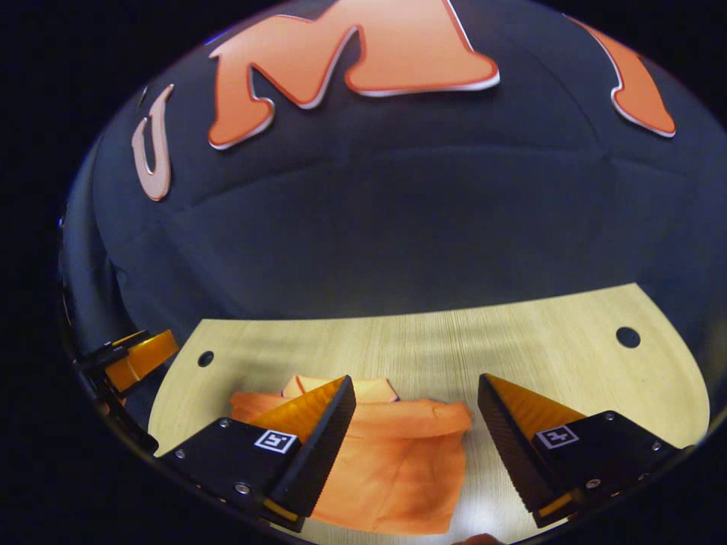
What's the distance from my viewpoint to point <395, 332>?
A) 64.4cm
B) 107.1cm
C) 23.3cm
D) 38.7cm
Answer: D
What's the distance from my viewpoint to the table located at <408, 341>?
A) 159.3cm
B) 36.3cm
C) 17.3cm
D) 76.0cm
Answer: B
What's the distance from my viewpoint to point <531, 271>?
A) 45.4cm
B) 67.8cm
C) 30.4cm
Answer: C
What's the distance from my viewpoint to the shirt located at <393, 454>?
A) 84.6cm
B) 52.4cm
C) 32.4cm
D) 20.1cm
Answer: D
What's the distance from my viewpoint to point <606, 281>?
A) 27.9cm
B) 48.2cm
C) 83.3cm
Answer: A
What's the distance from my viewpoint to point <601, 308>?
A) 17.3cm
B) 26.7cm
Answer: B
